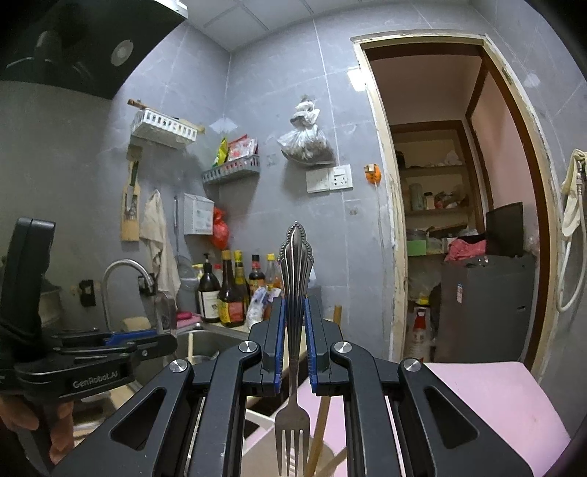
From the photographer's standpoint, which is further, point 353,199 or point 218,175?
point 218,175

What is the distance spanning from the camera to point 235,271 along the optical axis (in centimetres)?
82.8

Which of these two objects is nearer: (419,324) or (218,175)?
(218,175)

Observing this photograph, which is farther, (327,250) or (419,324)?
(419,324)

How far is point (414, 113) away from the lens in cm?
163.5

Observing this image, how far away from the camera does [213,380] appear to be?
0.06 meters

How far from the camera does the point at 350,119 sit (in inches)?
29.58

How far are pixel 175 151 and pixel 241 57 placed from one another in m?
0.83

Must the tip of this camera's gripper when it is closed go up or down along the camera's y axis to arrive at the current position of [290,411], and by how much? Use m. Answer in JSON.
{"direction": "down", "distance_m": 0.058}

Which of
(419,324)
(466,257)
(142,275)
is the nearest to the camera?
(142,275)

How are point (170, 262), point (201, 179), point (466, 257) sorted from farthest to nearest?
1. point (466, 257)
2. point (201, 179)
3. point (170, 262)

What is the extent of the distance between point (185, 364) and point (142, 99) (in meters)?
1.00

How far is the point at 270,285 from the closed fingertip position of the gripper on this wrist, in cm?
70.5

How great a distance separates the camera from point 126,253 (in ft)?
2.01

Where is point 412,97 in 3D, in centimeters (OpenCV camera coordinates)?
(113.6, -138.3, 154.8)

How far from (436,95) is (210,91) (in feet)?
6.33

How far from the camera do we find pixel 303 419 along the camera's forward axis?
0.10 meters

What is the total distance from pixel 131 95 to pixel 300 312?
39.04 inches

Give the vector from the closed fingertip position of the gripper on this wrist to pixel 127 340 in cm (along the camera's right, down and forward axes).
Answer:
(-14.2, 4.6, 1.4)

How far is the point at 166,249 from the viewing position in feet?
2.32

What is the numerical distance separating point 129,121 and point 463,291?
1.66 meters

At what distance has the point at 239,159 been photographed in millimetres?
842

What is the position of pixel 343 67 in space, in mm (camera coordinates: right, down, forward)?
(233, -783, 747)

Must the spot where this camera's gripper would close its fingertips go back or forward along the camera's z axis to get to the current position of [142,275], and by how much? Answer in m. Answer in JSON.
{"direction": "forward", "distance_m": 0.343}

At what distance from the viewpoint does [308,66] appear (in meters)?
0.82

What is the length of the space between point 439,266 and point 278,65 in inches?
75.56

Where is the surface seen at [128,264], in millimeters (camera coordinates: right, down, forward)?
(-410, 48, 461)
